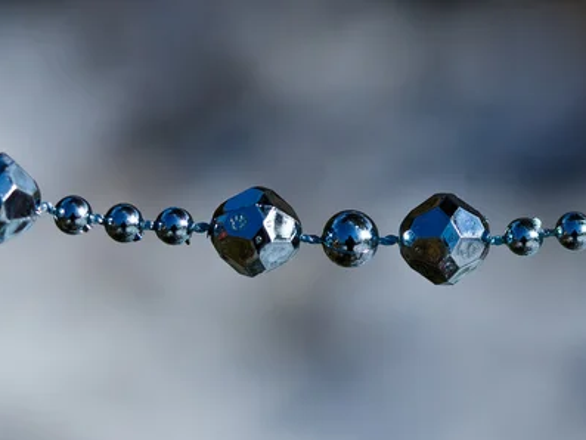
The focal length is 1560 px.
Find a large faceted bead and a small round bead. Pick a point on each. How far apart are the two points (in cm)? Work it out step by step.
Large faceted bead: pixel (256, 231), depth ≈ 20.1 cm
Small round bead: pixel (350, 238), depth ≈ 20.2 cm
Gap across the image ≈ 1.2 cm
Depth gap = 20.2 − 20.1 = 0.1 cm
Total distance = √(gap across the image² + depth gap²) = √(1.2² + 0.1²) = 1.2 cm
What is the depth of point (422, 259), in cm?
20.2
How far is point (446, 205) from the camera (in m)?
0.202
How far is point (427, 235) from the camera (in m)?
0.201
